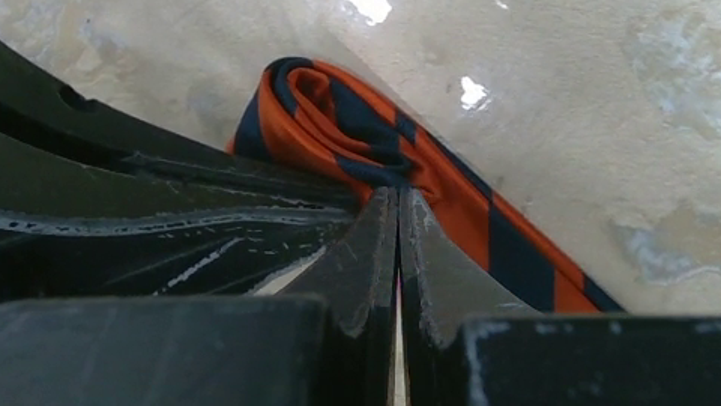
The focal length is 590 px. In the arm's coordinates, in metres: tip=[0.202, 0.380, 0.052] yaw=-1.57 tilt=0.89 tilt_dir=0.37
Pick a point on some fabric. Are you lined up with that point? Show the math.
Fabric: pixel (313, 119)
Spot straight below the gripper: (443, 182)
Error right in the image ≈ -0.031 m
Error up in the image ≈ 0.020 m
Image right, in the arm's axes = (cos(yaw), sin(yaw)) = (cos(-1.57), sin(-1.57)) = (0.001, -1.000)
Image up, in the arm's axes = (-sin(yaw), cos(yaw)) = (1.000, 0.001)
Move = error right × image right + error up × image up = -0.031 × (0.001, -1.000) + 0.020 × (1.000, 0.001) = (0.020, 0.031) m
New position = tip + move = (0.202, 0.380) + (0.020, 0.031) = (0.222, 0.411) m
Length of the move = √(0.020² + 0.031²) = 0.037 m
Lined up (within 0.02 m)? 0.037 ≥ 0.02, so no
